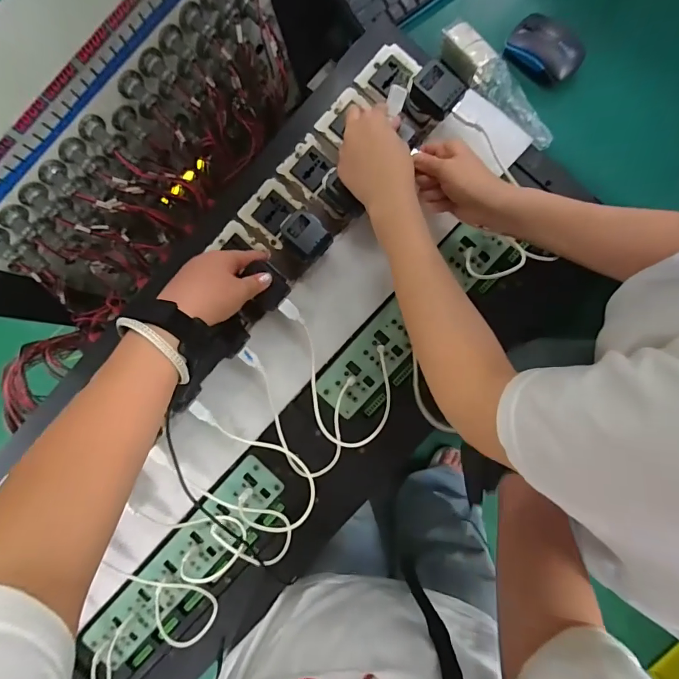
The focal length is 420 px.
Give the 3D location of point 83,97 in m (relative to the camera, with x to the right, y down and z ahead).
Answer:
(-0.269, -0.255, 0.453)

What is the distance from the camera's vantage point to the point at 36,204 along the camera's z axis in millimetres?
485

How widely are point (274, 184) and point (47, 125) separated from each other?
0.23 m

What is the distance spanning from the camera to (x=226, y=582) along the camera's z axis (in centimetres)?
51.5

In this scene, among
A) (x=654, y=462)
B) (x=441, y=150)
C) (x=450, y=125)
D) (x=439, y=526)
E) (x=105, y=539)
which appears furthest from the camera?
(x=439, y=526)

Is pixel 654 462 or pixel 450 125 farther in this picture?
pixel 450 125

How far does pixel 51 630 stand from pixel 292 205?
44.0 centimetres

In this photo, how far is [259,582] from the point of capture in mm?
515

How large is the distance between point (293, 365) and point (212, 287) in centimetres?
16.7

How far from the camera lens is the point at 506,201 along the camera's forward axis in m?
0.38

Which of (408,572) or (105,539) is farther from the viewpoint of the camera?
(408,572)

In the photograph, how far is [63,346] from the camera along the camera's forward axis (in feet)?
2.10

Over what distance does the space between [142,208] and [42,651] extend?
18.73 inches

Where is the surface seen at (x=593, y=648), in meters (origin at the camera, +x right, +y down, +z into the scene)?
(0.176, 0.214, 0.278)

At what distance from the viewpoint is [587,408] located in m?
0.18

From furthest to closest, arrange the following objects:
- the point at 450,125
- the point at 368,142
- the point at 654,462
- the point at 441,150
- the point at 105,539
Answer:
the point at 450,125, the point at 441,150, the point at 368,142, the point at 105,539, the point at 654,462

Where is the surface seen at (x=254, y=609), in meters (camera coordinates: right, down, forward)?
(-0.104, 0.335, 0.512)

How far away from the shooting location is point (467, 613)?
51.1 centimetres

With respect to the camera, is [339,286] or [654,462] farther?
[339,286]

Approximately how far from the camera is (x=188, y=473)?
49.5 centimetres

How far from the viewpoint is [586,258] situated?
36.5 cm

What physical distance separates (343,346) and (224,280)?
17.0cm

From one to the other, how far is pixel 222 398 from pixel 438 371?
10.92 inches
